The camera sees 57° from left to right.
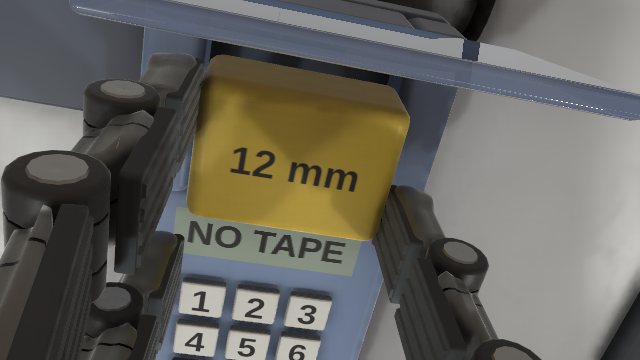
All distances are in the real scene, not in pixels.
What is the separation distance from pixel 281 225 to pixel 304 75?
0.043 meters

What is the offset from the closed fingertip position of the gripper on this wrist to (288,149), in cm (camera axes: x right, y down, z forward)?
(0.0, -2.3, 0.2)

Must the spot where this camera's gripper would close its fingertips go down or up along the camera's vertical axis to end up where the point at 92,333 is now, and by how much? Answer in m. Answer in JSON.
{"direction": "down", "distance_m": 0.021}

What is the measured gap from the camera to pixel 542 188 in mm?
259

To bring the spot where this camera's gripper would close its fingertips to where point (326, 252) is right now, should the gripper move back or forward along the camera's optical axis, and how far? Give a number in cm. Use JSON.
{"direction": "forward", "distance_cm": 7.2}

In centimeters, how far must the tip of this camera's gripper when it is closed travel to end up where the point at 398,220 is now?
3.0

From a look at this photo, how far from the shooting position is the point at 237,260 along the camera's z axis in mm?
225

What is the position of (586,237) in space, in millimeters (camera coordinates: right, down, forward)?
(124, 27, 273)

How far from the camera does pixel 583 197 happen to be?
26.3 cm

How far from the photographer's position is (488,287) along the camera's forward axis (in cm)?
28.3

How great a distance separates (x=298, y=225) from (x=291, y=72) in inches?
1.69

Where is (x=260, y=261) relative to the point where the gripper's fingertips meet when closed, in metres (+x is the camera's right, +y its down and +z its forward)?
(-0.014, 0.016, 0.072)

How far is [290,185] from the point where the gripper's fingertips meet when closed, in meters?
0.015

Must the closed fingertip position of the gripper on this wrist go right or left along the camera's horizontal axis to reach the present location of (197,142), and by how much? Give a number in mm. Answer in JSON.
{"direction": "left", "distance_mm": 24}

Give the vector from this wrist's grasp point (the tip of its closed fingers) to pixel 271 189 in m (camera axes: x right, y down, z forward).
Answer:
(-0.005, -0.012, 0.008)

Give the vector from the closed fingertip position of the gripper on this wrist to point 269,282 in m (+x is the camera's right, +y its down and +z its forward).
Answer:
(-0.011, 0.025, 0.078)

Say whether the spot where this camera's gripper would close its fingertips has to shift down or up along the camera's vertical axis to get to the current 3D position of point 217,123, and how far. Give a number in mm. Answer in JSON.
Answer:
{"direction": "up", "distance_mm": 29}

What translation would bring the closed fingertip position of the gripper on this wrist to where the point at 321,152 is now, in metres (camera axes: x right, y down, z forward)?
(0.009, -0.022, 0.003)

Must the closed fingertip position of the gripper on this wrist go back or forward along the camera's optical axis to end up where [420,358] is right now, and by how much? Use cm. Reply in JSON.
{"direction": "back", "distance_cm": 2.8}

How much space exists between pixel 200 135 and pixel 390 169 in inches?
2.03
